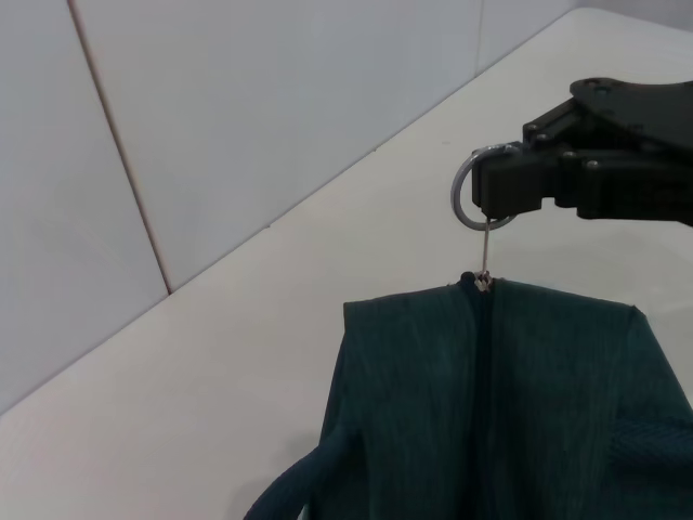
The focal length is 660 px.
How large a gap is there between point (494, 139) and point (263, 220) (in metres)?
0.228

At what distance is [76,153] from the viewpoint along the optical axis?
1.195 feet

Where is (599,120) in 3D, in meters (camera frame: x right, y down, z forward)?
(0.087, -0.048, 0.224)

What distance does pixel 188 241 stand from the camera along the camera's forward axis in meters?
0.460

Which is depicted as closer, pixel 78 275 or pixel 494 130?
pixel 78 275

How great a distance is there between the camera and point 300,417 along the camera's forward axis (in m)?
0.396

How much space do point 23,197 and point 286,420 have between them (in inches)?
7.55

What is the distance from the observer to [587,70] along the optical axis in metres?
0.669

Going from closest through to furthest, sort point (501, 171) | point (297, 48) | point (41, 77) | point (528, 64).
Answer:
point (501, 171)
point (41, 77)
point (297, 48)
point (528, 64)

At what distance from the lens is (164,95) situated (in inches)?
15.35

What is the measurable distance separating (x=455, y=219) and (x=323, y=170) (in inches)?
4.51

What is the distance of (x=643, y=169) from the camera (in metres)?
0.208

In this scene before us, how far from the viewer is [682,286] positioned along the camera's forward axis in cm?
45.7

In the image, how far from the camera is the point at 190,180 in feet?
1.427

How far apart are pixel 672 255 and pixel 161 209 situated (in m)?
0.359

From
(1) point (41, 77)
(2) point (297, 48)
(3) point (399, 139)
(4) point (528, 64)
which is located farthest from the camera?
(4) point (528, 64)

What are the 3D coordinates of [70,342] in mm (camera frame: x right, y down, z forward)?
(-170, 51, 422)

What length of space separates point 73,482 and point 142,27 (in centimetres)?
25.4

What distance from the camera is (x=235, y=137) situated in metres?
0.448

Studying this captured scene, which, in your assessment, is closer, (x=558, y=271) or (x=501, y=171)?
(x=501, y=171)

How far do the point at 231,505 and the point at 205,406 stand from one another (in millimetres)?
67

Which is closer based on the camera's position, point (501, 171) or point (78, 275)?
point (501, 171)

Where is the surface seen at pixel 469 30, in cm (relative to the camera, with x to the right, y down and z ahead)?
(12.0, -21.6, 61.6)
